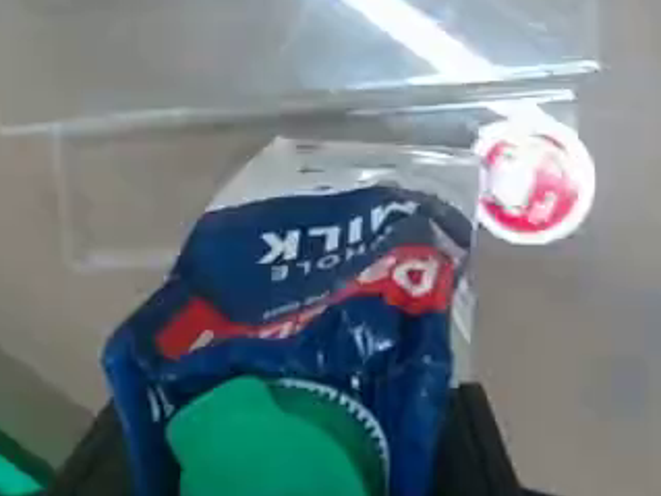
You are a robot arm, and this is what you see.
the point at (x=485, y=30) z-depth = 434mm.
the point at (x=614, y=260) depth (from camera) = 452mm.
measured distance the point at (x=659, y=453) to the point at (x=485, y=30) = 264mm.
